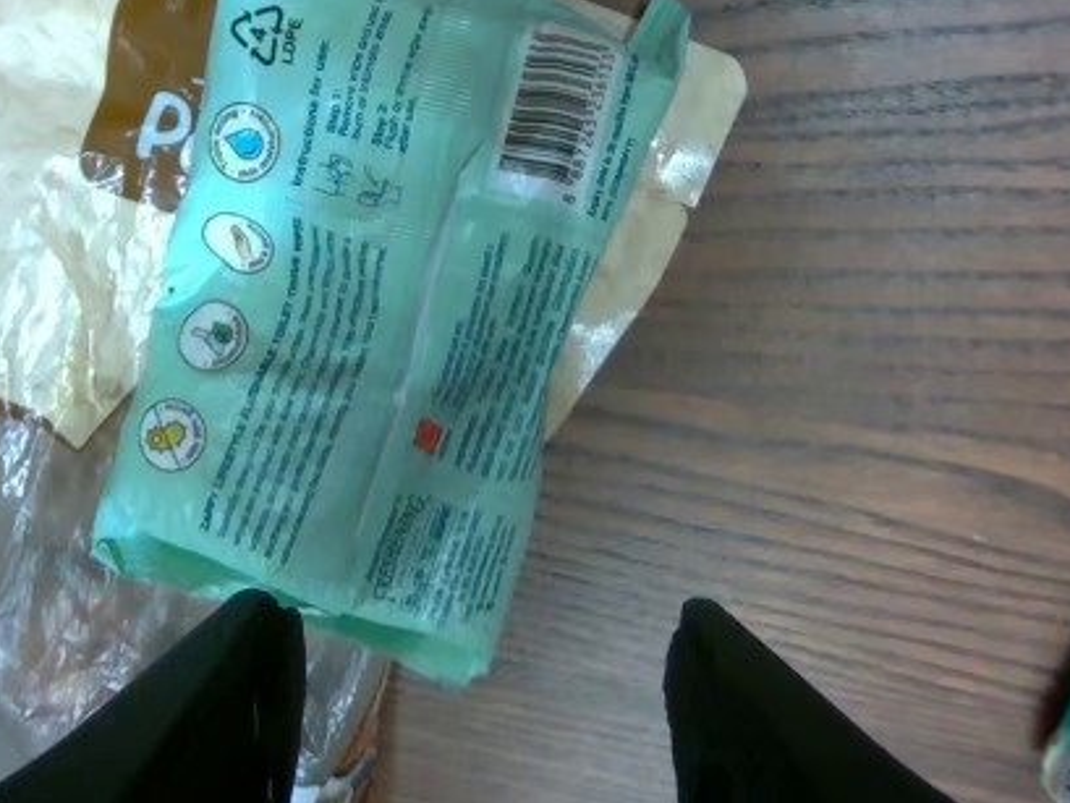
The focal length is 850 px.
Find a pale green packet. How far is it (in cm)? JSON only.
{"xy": [427, 124], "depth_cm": 13.5}
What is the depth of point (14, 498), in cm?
17.0
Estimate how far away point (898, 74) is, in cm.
14.9
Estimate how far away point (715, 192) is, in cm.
16.1
